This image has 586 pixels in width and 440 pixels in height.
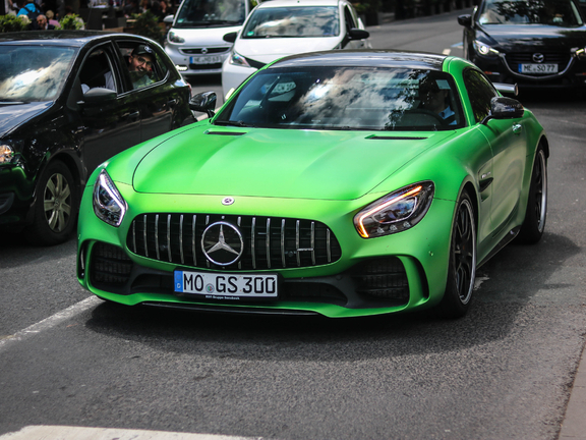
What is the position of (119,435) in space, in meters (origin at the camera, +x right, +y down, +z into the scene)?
(-0.67, 0.83, 3.78)

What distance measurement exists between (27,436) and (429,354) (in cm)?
193

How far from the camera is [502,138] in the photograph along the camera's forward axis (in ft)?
20.4

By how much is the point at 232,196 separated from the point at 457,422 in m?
1.62

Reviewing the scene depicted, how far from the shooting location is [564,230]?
7.54 metres

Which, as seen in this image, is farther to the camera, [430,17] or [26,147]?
[430,17]

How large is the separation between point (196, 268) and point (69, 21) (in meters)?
15.1

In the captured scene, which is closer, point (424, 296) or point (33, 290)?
point (424, 296)

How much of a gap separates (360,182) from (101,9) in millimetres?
23280

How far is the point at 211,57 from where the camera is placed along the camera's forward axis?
18.7 meters

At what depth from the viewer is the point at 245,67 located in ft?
46.3

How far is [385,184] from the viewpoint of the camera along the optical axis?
485 cm

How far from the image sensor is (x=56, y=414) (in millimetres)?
4008

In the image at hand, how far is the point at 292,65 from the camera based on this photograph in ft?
21.6

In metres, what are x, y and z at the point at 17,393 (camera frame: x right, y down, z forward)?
(-1.20, 0.75, 4.25)

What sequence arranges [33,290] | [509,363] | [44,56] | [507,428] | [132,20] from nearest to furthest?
[507,428] < [509,363] < [33,290] < [44,56] < [132,20]

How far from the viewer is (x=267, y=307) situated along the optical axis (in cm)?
481

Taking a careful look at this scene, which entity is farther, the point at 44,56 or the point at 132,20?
the point at 132,20

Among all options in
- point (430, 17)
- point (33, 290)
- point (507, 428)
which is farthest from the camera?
point (430, 17)

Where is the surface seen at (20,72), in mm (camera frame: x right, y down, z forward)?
(-2233, -1206, 8019)

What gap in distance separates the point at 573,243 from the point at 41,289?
3.77 meters

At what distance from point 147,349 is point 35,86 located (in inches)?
148

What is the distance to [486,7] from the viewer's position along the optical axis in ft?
53.6
